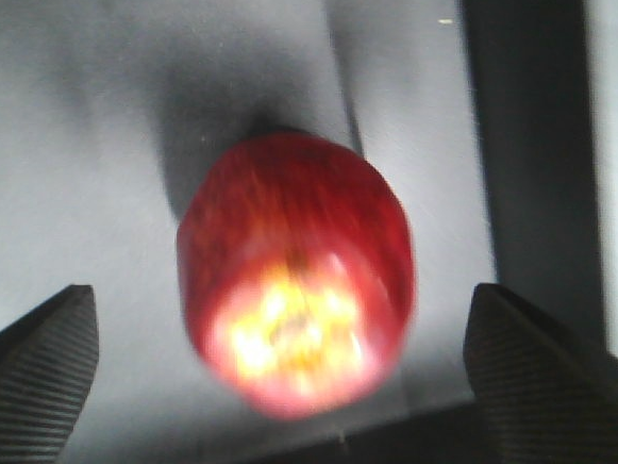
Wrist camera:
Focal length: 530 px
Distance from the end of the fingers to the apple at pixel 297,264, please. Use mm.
16 mm
